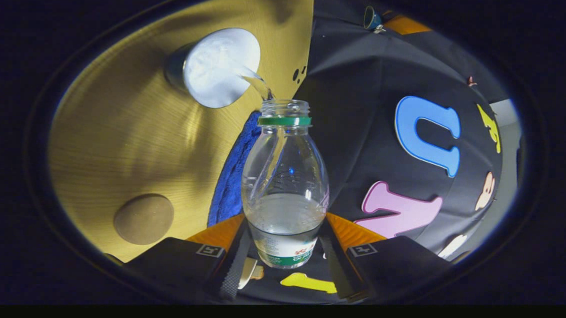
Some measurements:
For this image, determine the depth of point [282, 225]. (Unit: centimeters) Looks like 9.8 cm.
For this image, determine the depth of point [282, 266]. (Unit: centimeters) Looks like 12.0 cm.
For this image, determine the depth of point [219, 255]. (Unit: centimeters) Looks like 6.5 cm.
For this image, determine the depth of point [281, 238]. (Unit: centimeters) Looks like 10.1 cm.
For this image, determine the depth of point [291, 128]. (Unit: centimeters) Looks like 9.3 cm.
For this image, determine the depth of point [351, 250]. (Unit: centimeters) Looks like 6.9 cm.
